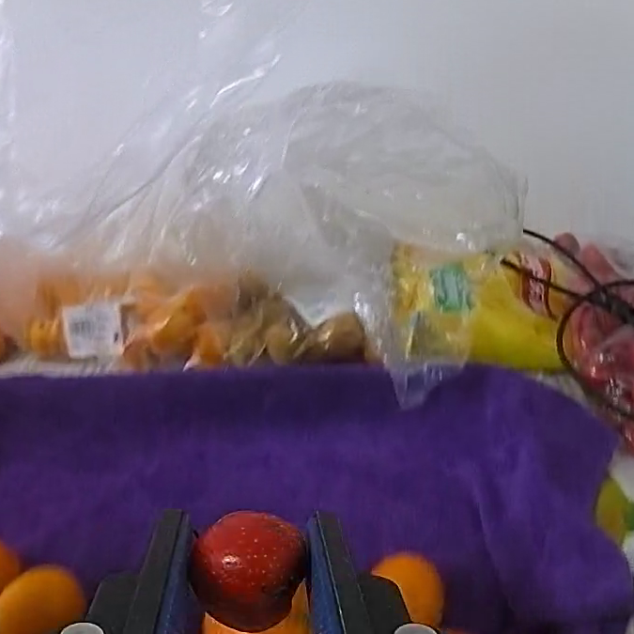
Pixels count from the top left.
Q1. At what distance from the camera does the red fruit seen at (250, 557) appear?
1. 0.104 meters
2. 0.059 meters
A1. 1

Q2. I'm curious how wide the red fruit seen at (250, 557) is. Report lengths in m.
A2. 0.021 meters

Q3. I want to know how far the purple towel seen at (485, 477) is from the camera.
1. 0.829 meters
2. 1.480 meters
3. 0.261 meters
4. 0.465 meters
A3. 3

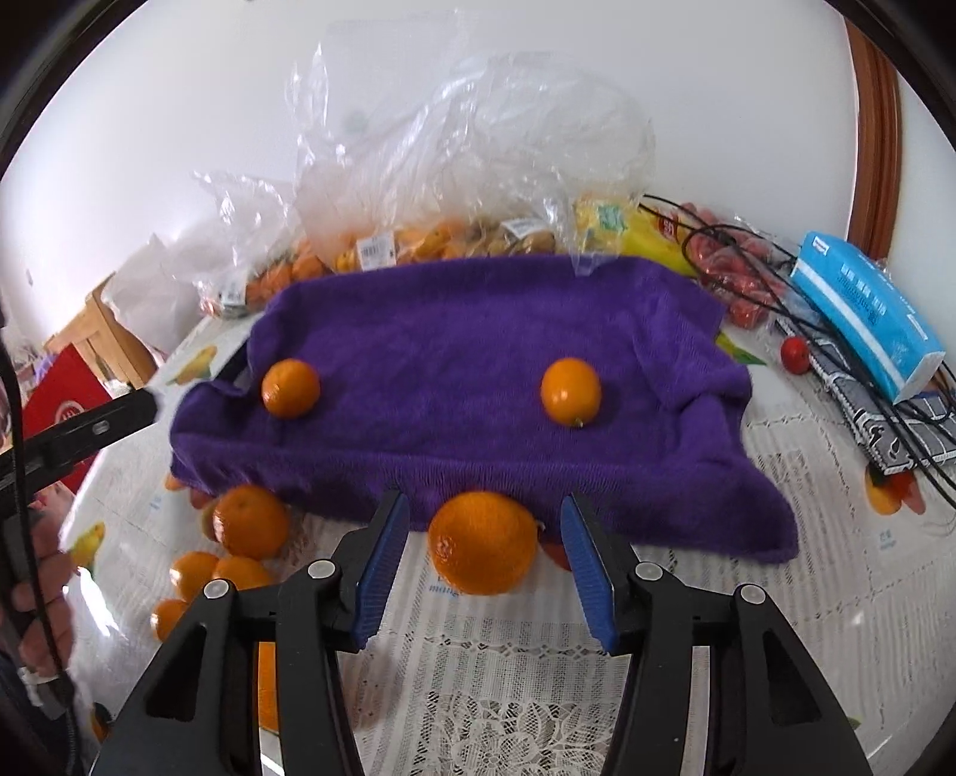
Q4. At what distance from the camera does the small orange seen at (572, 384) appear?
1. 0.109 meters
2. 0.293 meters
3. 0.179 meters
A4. 3

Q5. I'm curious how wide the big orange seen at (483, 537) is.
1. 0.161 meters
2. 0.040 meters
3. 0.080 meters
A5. 2

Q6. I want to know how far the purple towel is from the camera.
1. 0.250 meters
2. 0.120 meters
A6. 1

